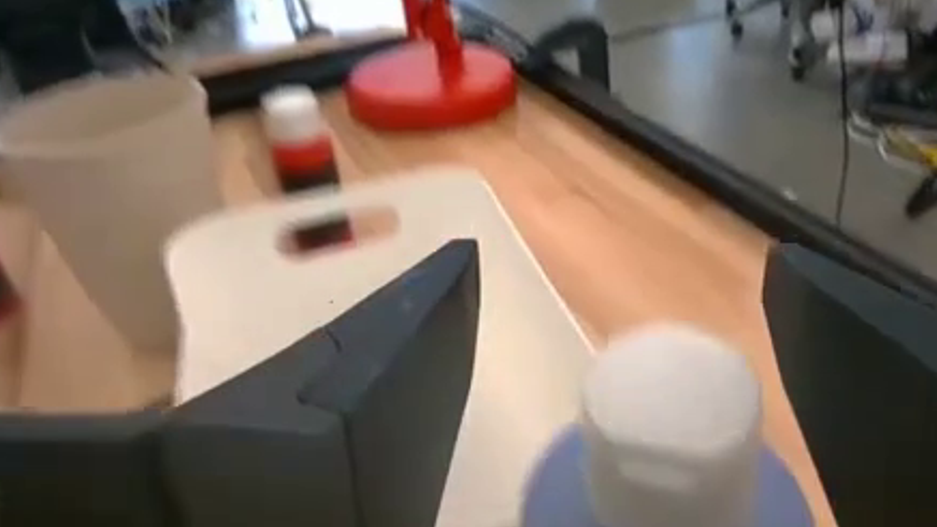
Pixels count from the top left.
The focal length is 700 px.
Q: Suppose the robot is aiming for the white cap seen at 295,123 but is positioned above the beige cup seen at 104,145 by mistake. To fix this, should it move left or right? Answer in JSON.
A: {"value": "right"}
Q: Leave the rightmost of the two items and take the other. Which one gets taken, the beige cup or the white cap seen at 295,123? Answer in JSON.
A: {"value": "the beige cup"}
